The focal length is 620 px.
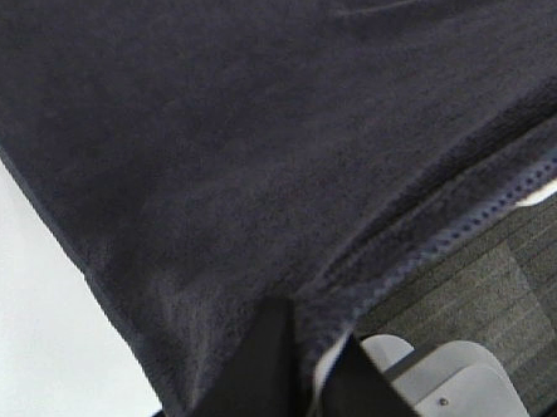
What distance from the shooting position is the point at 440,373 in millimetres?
616

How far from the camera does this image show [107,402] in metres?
0.400

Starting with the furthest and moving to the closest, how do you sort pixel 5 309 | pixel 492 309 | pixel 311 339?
pixel 492 309
pixel 5 309
pixel 311 339

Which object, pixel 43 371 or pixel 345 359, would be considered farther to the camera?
pixel 43 371

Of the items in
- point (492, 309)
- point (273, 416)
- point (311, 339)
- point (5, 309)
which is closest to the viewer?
point (273, 416)

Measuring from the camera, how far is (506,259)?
5.249 ft

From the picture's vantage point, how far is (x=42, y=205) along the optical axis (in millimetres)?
398

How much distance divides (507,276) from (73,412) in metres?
1.396

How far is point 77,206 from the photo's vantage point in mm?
397

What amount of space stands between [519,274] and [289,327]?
1631mm

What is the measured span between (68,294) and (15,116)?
11.9 centimetres

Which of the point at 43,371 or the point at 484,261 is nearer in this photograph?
the point at 43,371

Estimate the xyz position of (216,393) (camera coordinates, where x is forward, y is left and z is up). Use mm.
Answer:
(85, 8, -25)

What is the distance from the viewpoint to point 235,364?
0.302ft

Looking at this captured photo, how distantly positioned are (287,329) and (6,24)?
379mm

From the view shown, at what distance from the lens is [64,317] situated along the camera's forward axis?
0.400 m

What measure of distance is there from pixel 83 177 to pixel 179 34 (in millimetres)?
122

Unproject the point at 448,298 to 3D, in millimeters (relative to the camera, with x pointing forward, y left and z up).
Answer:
(1528, -417, -220)

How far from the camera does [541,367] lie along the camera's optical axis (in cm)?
158.5

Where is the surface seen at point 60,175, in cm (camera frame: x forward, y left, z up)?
(40.1, 13.9, 2.1)

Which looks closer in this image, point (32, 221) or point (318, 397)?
point (318, 397)

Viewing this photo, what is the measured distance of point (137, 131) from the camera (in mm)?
411

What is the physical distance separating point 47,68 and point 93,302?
15.5 centimetres
